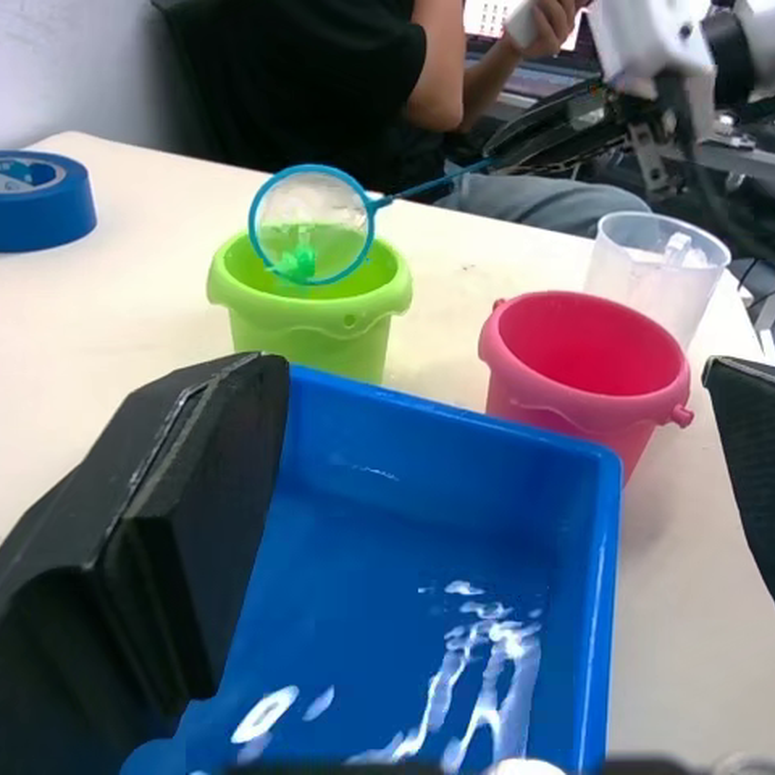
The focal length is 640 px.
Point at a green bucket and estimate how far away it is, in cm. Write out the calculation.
Position in the image: (331, 326)
Edge pixels: (211, 272), (391, 315)
Size in pixels = √((391 − 211)² + (315 − 272)²) = 185 px
Physical size ≈ 10.3 cm
Distance from the camera = focal length × physical size / size in pixels = 640 × 10.3 / 185 = 35.6 cm
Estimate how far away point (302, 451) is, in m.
0.335
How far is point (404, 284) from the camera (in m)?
0.378
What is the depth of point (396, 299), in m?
0.372
